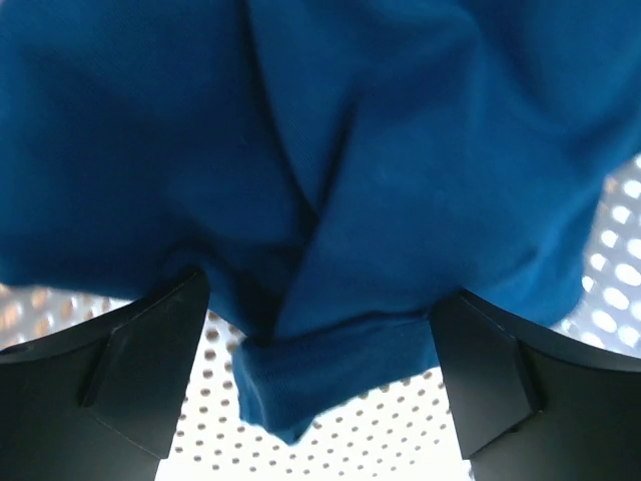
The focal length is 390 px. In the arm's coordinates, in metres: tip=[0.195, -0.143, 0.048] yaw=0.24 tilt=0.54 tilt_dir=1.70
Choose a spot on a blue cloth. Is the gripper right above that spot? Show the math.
Blue cloth: at (357, 160)
Spot straight below the gripper: (314, 287)
Gap right in the image ≈ 0.010 m
Gap up in the image ≈ 0.051 m
Image right, in the arm's axes = (cos(yaw), sin(yaw)) = (cos(0.24), sin(0.24)) = (0.971, 0.238)
Image up, in the arm's axes = (-sin(yaw), cos(yaw)) = (-0.238, 0.971)
Move = gap right · image right + gap up · image up = 0.010 · (0.971, 0.238) + 0.051 · (-0.238, 0.971) = (-0.002, 0.052) m
New position = tip + move = (0.195, -0.143) + (-0.002, 0.052) = (0.193, -0.091) m
Distance to move = √((-0.002)² + 0.052²) = 0.052 m
Lined up (within 0.02 m)? 0.052 ≥ 0.02, so no
